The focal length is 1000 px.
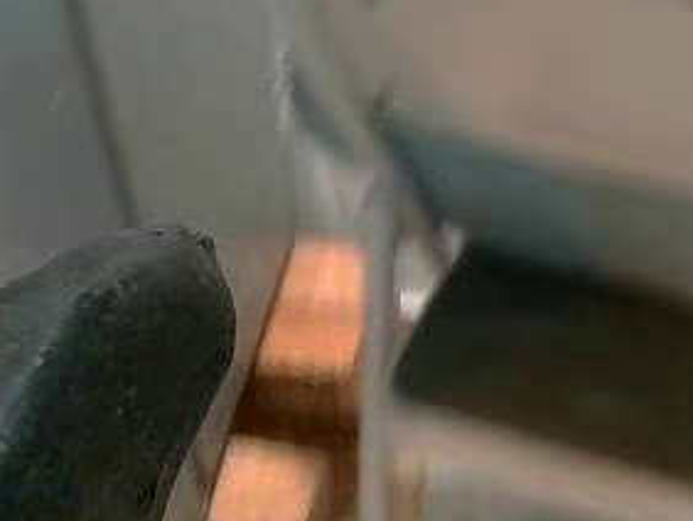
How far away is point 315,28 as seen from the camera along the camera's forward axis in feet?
1.43

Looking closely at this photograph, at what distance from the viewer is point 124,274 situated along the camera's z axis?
0.09 m

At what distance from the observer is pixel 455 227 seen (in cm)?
66.0

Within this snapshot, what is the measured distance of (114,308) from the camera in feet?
0.27

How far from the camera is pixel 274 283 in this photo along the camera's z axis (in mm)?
1088

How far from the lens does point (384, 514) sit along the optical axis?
0.72m

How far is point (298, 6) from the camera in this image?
0.42 m

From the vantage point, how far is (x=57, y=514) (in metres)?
0.07

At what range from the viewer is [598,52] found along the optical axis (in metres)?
0.37

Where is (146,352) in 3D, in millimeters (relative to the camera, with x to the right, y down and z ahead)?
(-16, 8, 85)

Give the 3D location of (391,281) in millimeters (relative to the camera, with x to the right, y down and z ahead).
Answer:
(31, 14, 661)

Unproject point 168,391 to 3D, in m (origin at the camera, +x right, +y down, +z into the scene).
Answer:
(-0.015, 0.011, 0.090)
